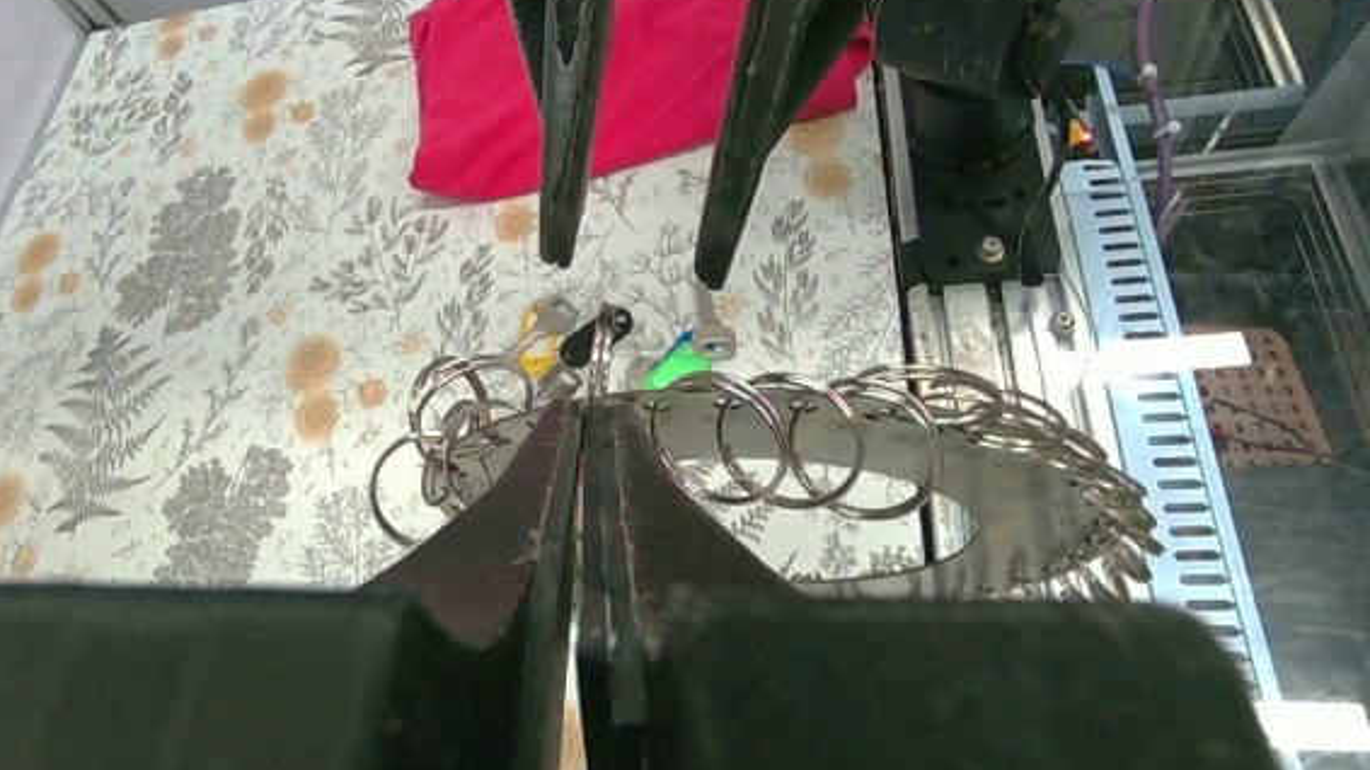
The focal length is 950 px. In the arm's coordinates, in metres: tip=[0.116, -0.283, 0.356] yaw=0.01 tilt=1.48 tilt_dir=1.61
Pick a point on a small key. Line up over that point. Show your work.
Small key: pixel (710, 335)
Where the gripper would land: (796, 759)
Error right in the picture ≈ -0.022 m
Error up in the picture ≈ 0.221 m
Picture right, in the arm's axes = (cos(yaw), sin(yaw)) = (cos(0.01), sin(0.01)) = (1.000, 0.010)
Picture up, in the arm's axes = (-sin(yaw), cos(yaw)) = (-0.010, 1.000)
Move = error right * picture right + error up * picture up = -0.022 * (1.000, 0.010) + 0.221 * (-0.010, 1.000) = (-0.024, 0.221) m
Goal = tip + move = (0.116, -0.283) + (-0.024, 0.221) = (0.092, -0.062) m
Length of the move = sqrt((-0.024)^2 + 0.221^2) = 0.222 m
Lined up to begin with (within 0.02 m)? 0.222 >= 0.02, so no
